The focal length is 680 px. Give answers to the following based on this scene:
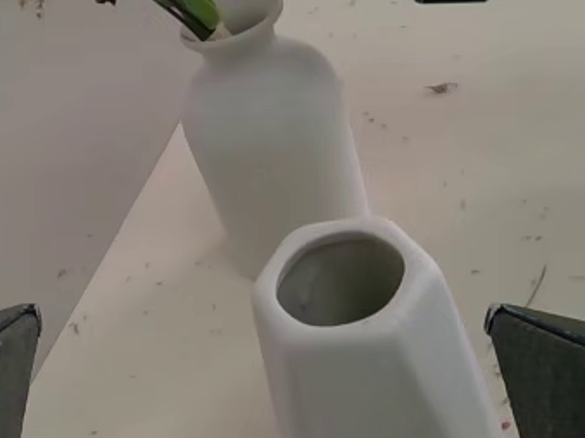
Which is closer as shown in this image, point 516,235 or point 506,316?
point 506,316

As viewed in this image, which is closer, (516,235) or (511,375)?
(511,375)

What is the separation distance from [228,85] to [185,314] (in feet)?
0.443

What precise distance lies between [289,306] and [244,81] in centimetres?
14.9

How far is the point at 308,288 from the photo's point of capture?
177 millimetres

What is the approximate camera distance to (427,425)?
0.173m

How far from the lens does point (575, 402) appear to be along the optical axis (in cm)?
8.5

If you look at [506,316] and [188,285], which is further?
[188,285]

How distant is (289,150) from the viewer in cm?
31.1

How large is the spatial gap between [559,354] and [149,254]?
34.6cm

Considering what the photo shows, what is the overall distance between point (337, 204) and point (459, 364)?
179 millimetres

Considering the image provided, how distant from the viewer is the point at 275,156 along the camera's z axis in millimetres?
309

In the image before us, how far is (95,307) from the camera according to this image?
0.389 meters

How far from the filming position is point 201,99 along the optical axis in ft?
0.993

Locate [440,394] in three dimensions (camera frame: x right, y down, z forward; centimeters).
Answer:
(3.6, 4.3, 16.9)

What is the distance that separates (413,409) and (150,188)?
327mm

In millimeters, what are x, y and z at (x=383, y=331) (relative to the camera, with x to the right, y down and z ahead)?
(20, 25, 154)

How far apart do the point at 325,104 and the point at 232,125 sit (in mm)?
45

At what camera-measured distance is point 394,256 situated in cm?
16.3

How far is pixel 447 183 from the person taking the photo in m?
0.391

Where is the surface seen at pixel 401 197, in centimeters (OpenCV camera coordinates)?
(5.9, -1.1, 39.3)
